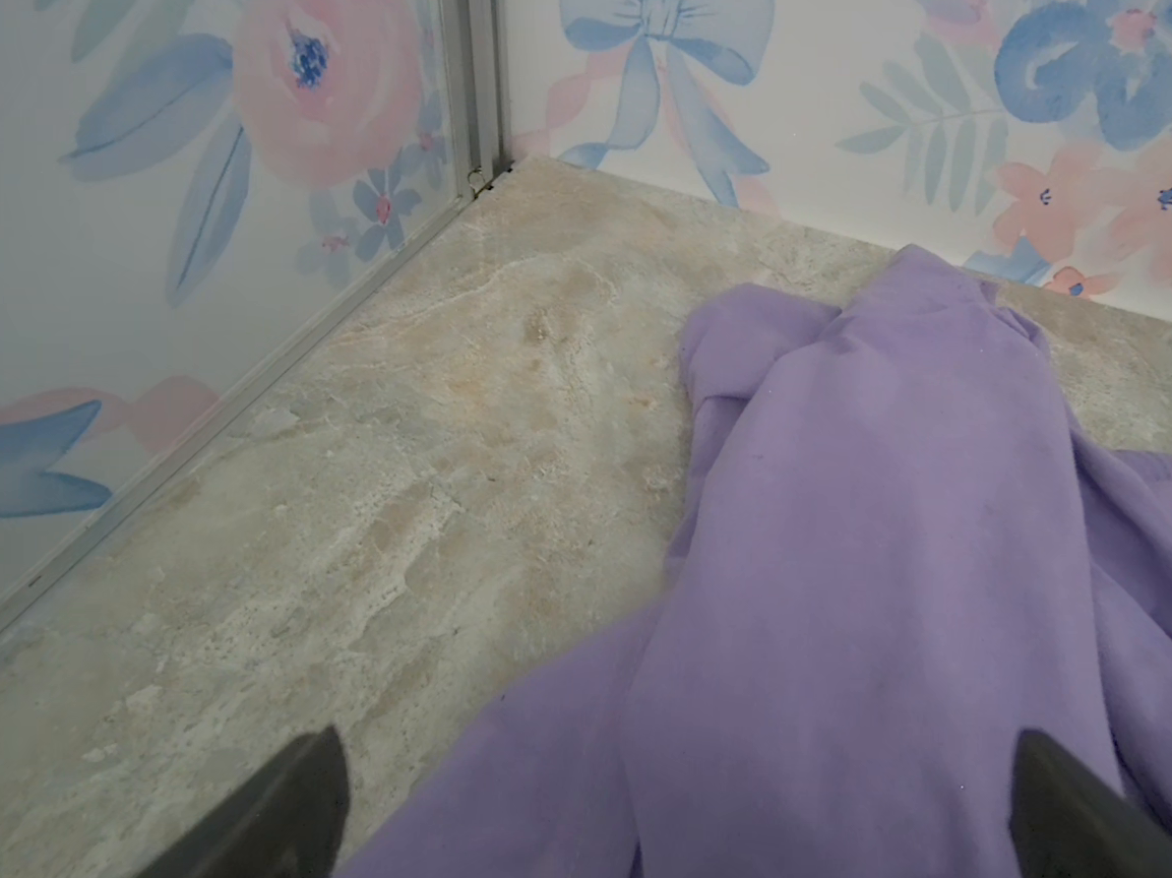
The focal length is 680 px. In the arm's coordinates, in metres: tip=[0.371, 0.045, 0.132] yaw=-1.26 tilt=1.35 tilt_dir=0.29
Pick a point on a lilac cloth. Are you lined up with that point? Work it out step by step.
Lilac cloth: pixel (731, 790)
Spot straight below the gripper: below the image
Error right in the image: about 0.022 m
Error up in the image: about 0.027 m
Image right, in the arm's axes = (cos(yaw), sin(yaw)) = (cos(-1.26), sin(-1.26)) = (0.306, -0.952)
Image up, in the arm's axes = (-sin(yaw), cos(yaw)) = (0.952, 0.306)
Move = error right * image right + error up * image up = 0.022 * (0.306, -0.952) + 0.027 * (0.952, 0.306) = (0.032, -0.013) m
New position = tip + move = (0.371, 0.045) + (0.032, -0.013) = (0.403, 0.032) m
Length of the move = sqrt(0.032^2 + (-0.013)^2) = 0.035 m
Lined up (within 0.02 m)? 0.035 >= 0.02, so no
